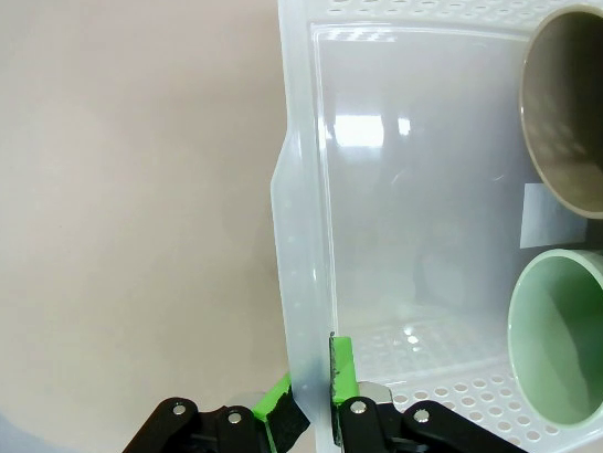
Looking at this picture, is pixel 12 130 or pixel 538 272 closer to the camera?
pixel 538 272

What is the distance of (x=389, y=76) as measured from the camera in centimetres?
20.2

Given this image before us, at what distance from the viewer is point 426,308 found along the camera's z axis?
237 millimetres

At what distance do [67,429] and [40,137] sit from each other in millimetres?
288

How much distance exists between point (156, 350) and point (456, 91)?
0.265 m

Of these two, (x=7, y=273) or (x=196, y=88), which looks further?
(x=7, y=273)

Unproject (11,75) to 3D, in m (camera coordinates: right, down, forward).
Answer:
(-0.219, -0.116, 0.231)

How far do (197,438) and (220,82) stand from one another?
0.188m

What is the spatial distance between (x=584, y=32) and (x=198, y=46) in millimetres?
202

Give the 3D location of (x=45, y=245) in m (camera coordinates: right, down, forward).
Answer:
(-0.197, 0.013, 0.265)

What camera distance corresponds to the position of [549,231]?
223mm

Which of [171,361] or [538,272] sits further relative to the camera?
[171,361]

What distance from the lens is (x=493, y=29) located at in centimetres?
18.3

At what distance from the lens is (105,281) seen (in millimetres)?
265

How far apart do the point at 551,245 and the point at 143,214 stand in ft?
0.875

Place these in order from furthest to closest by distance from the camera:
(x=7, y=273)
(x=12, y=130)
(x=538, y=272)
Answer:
(x=7, y=273), (x=12, y=130), (x=538, y=272)

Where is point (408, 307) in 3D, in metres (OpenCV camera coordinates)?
(0.066, 0.050, 0.239)

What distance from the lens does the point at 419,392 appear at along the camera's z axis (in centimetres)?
22.5

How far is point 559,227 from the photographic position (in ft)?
0.728

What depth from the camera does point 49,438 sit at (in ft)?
1.103

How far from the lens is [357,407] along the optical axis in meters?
0.097

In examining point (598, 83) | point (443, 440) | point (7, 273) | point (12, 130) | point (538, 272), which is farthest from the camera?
point (7, 273)

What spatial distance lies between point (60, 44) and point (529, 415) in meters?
0.377
